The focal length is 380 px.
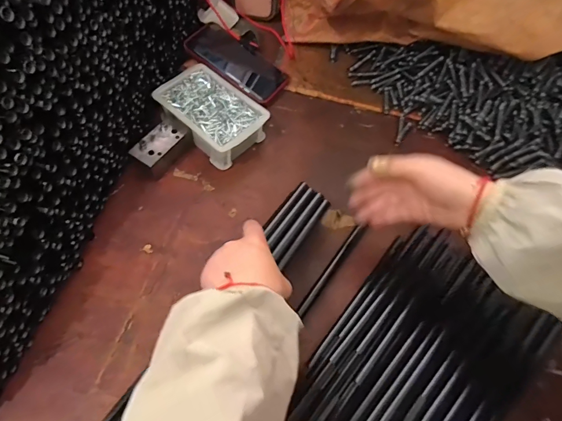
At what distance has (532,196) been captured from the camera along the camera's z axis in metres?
0.32

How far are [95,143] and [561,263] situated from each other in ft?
1.54

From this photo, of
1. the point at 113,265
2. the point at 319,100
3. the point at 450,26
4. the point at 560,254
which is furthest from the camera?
the point at 319,100

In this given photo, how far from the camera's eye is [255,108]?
0.52m

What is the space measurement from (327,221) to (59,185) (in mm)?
323

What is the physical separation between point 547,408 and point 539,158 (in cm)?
32.7

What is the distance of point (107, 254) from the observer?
45.1cm

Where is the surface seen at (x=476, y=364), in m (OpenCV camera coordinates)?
(0.219, 0.171, 0.448)

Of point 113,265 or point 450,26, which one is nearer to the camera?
point 113,265

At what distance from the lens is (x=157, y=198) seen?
0.49 m

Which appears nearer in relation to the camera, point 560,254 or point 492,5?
point 560,254

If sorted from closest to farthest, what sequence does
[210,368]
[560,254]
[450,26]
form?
[210,368], [560,254], [450,26]

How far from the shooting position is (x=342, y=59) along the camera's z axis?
642mm

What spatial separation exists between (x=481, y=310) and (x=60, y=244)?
486 millimetres

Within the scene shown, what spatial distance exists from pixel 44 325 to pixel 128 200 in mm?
168

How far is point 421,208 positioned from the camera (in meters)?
0.41

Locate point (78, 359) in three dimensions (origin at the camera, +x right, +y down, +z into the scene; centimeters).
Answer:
(-21.2, 15.4, 40.0)

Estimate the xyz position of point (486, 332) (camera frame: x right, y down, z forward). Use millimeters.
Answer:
(240, 140, 464)

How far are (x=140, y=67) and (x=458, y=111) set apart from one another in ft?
1.54

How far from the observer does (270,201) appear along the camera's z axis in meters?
0.51

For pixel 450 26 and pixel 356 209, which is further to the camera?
pixel 450 26

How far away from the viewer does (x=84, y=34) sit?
1.232 ft

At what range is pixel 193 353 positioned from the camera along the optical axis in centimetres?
27.5
